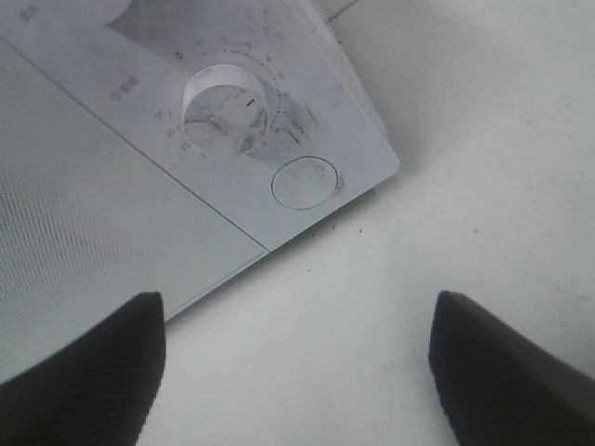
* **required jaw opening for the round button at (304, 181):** 36 millimeters
